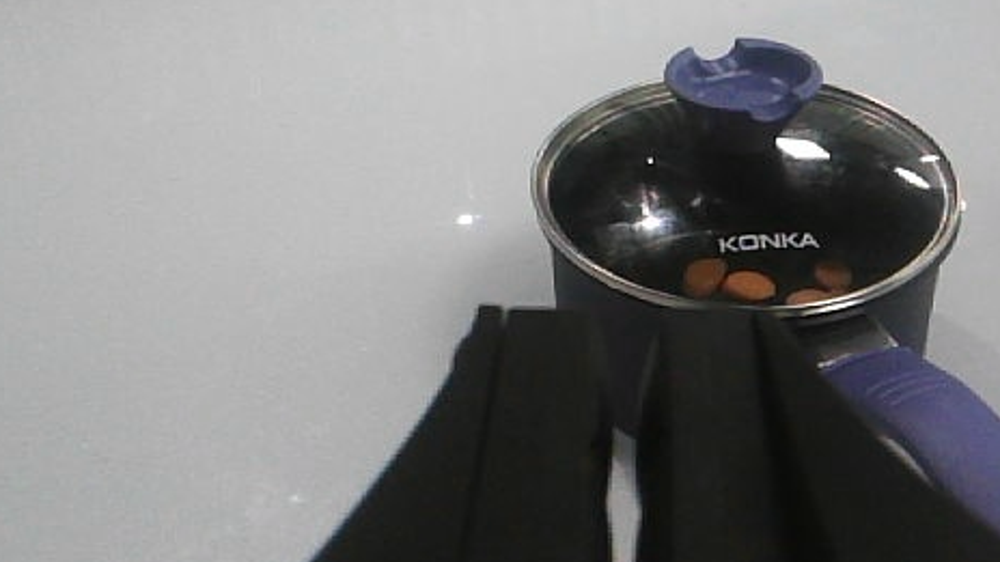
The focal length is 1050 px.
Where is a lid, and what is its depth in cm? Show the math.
Pixel: (809, 207)
Endpoints: (535, 177), (953, 177)
Span in pixels = 953 - 535 = 418 px
True span ≈ 16.8 cm
Distance = focal length × true span / span in pixels = 1050 × 16.8 / 418 = 42.2 cm
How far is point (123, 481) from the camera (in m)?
0.42
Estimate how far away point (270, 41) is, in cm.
74.8
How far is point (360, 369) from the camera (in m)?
0.47
